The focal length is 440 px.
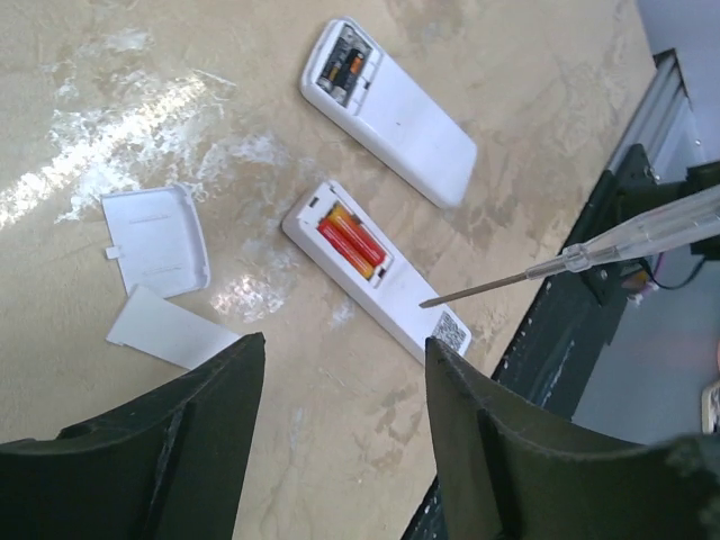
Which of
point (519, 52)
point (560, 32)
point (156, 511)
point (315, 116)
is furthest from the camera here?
point (560, 32)

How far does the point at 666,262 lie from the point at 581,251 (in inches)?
20.43

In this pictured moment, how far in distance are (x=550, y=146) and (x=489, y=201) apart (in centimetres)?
11.1

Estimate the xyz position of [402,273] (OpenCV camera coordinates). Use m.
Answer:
(0.021, 0.000, 0.261)

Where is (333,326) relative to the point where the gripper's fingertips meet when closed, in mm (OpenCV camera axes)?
(-11, 6, 107)

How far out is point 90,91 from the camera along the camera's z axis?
7.15 inches

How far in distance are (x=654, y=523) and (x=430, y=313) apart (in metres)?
0.237

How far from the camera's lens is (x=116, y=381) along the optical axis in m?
0.187

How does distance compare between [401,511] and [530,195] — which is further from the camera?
[530,195]

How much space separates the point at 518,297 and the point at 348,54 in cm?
23.4

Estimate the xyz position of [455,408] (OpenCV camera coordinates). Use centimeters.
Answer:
(2.0, 3.1, 9.9)

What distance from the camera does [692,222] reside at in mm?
126

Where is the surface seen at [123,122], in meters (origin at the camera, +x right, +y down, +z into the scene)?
(-0.106, -0.066, 0.189)

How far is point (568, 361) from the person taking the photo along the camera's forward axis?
404 millimetres

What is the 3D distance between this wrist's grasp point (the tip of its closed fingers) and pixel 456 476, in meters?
0.061

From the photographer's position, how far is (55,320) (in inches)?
6.84

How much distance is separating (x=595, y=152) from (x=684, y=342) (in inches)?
12.84

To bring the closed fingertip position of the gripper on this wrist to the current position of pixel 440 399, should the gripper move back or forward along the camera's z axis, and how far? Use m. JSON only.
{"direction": "back", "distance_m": 0.033}

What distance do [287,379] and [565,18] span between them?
1.412 feet

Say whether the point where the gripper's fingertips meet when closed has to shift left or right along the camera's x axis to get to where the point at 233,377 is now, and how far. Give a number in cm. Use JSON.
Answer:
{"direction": "left", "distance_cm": 2.5}

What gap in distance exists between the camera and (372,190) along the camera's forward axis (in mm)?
274

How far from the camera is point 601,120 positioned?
1.539ft

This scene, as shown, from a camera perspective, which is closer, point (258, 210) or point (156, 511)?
point (156, 511)

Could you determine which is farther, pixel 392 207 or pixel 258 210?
pixel 392 207

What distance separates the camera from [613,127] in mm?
487

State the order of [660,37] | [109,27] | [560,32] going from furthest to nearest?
[660,37] > [560,32] > [109,27]

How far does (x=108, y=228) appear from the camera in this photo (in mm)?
185
